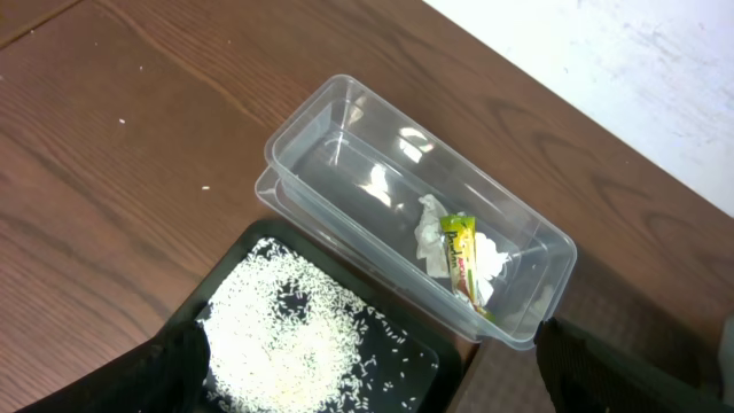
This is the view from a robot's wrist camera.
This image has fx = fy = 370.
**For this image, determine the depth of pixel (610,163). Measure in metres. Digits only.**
0.580

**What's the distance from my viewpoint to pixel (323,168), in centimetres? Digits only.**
46.9

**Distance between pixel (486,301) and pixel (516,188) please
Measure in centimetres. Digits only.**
17.7

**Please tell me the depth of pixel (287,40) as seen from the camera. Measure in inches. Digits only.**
20.9

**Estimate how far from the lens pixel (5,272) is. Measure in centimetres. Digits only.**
36.5

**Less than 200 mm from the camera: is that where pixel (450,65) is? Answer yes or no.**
no

